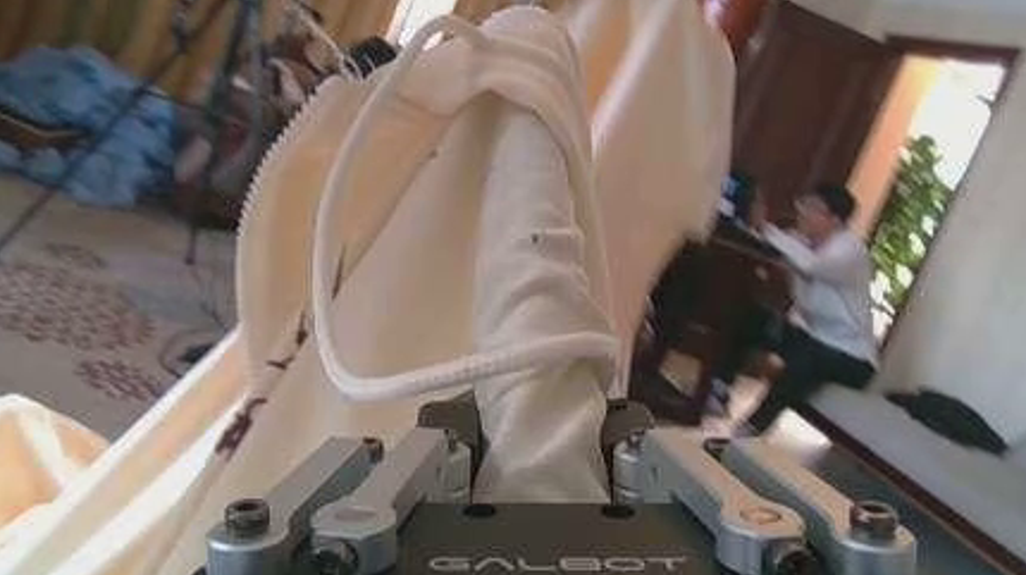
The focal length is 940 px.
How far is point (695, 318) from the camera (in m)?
3.950
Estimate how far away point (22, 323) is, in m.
2.420
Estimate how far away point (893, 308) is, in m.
4.710
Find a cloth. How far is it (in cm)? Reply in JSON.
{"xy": [833, 273], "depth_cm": 392.1}
